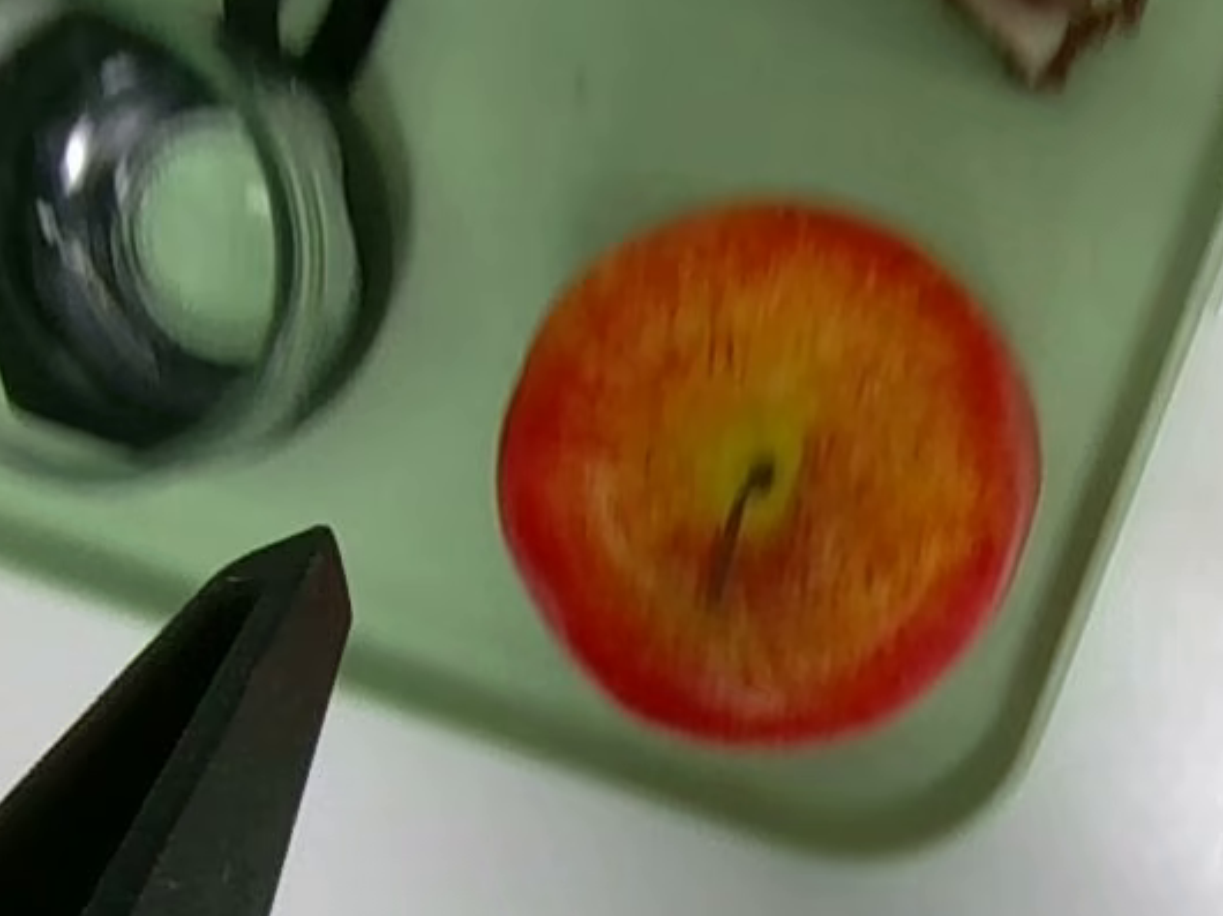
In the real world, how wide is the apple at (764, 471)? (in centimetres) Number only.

7.0

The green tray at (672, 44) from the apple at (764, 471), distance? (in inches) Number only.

3.7

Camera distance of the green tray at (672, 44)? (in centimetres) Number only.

24.7

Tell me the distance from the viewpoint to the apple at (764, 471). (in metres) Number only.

0.194

